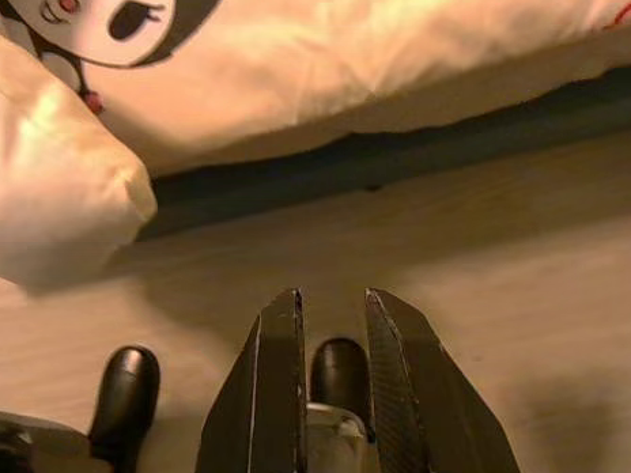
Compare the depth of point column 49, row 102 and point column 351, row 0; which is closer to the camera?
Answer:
point column 49, row 102
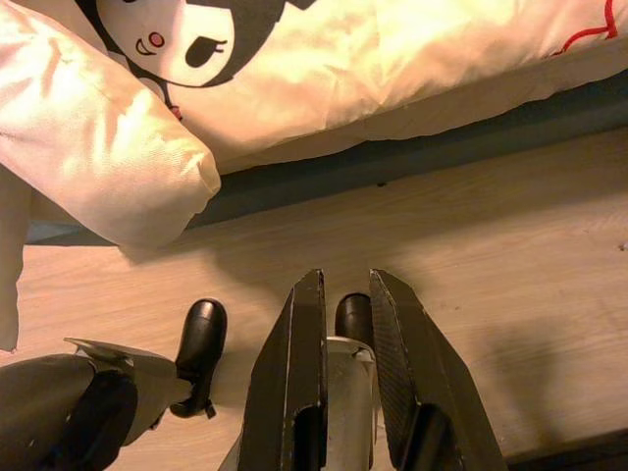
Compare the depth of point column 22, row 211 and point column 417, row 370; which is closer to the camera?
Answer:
point column 417, row 370
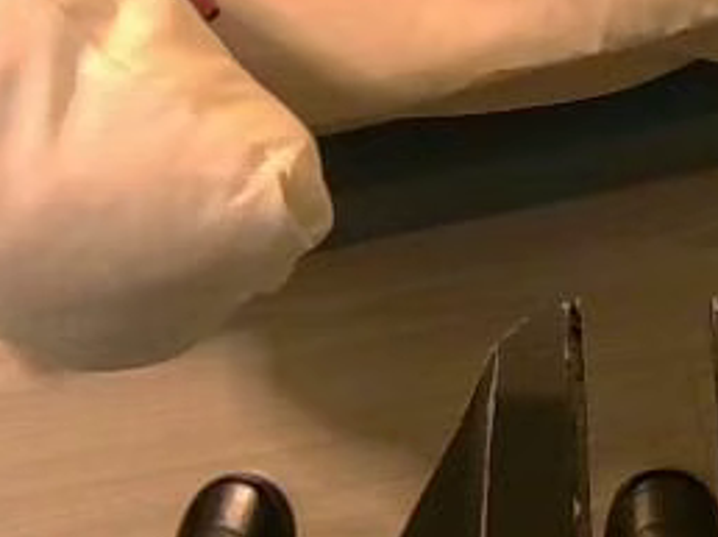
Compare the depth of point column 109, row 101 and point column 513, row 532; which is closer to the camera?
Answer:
point column 513, row 532
